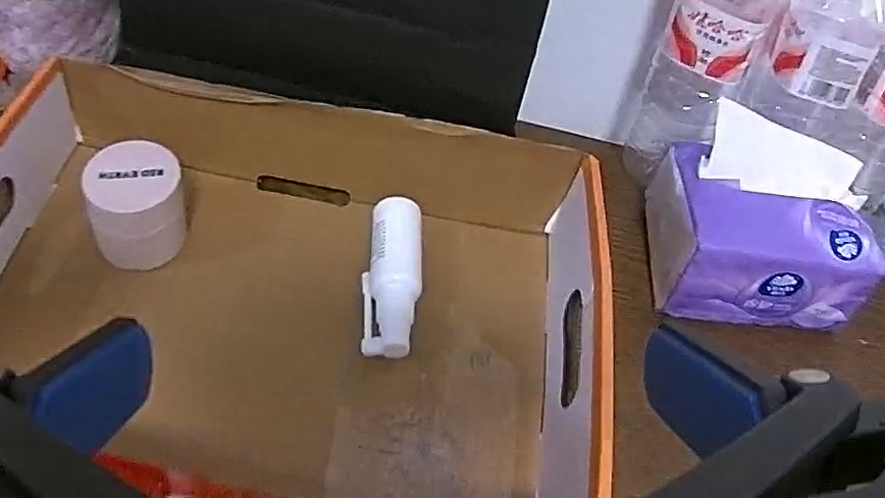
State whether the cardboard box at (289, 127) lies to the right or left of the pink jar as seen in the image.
right
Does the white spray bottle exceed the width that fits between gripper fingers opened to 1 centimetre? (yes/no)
yes
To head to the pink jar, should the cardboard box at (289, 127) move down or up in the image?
down
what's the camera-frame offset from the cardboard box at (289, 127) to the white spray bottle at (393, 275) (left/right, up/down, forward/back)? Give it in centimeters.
6.2 centimetres to the right; 8.0 centimetres down; 4.3 centimetres back
